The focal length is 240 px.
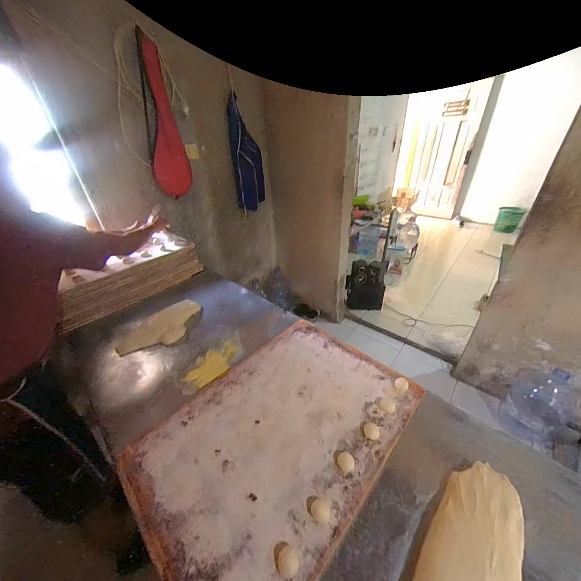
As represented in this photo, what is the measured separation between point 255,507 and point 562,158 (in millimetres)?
1631

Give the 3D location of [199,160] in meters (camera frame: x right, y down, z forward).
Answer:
(-0.613, -0.879, 1.649)

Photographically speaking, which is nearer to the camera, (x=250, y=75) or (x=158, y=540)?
(x=158, y=540)

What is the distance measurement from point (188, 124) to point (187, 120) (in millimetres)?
21

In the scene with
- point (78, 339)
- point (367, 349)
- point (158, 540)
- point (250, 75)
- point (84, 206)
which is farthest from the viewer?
point (367, 349)

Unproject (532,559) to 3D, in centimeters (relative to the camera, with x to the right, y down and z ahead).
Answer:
(39.5, 43.8, 39.9)

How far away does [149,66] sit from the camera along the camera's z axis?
1.309 m

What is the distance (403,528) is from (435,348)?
1.802 m

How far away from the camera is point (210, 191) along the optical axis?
5.870 ft

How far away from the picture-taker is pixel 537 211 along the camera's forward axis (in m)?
1.142

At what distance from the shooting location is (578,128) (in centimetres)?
96.3

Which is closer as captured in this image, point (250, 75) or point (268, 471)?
point (268, 471)

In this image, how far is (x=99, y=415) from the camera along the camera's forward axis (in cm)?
63.2

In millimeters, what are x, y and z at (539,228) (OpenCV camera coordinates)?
(1163, -290, 1141)

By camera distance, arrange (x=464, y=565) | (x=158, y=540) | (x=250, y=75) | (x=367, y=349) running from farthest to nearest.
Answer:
(x=367, y=349)
(x=250, y=75)
(x=158, y=540)
(x=464, y=565)

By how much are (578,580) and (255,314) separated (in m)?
0.895

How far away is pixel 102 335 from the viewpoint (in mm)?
1013

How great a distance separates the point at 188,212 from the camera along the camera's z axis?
67.30 inches

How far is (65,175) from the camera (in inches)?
46.64

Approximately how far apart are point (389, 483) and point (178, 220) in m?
1.740

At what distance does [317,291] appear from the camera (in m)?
2.381

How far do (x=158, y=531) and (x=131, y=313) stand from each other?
88.3 cm

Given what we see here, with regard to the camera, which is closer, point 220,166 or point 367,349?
point 220,166
